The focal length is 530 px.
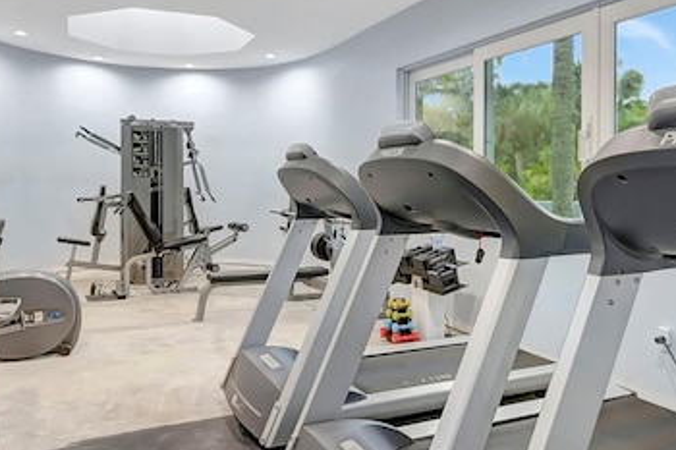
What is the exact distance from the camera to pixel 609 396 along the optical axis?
2809 millimetres

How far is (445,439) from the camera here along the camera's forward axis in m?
1.42

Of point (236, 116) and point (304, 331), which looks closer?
point (304, 331)

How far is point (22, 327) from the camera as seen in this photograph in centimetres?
352

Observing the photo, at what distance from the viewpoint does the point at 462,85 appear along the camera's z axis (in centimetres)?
460

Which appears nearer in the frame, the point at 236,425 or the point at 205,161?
the point at 236,425

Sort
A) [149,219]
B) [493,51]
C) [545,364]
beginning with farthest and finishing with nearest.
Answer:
[149,219]
[493,51]
[545,364]

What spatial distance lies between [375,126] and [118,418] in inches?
146

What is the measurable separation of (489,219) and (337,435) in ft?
3.17

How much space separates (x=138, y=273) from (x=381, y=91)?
352 centimetres

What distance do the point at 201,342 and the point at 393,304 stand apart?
1.49 meters

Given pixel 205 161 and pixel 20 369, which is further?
pixel 205 161

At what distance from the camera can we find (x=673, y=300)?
2904mm

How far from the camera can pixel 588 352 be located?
122cm

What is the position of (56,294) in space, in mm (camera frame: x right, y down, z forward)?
(-1942, 471, 3624)

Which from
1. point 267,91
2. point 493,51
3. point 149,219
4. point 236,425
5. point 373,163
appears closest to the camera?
point 373,163

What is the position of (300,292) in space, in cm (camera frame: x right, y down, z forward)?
(-41, 70, 568)

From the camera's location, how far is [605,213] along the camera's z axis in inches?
44.0

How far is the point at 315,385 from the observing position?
7.10 feet

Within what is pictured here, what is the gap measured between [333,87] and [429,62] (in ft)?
5.55

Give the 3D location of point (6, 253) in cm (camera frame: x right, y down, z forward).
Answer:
(-391, 33, 615)

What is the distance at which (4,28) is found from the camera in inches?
211

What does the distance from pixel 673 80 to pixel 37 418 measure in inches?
154
